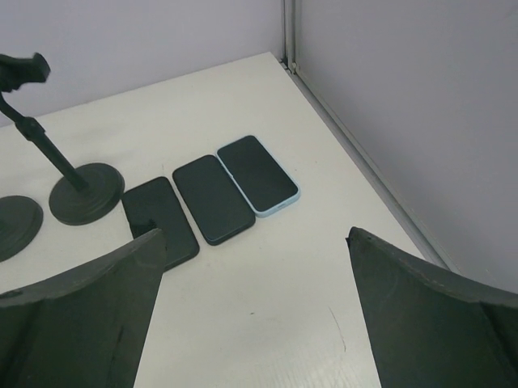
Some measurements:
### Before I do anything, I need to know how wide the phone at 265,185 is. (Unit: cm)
7.2 centimetres

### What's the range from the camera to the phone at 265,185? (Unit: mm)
457 millimetres

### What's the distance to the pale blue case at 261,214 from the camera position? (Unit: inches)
17.1 inches

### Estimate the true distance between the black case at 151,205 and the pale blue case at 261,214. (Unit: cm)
16.1 centimetres

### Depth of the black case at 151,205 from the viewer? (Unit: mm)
456 millimetres

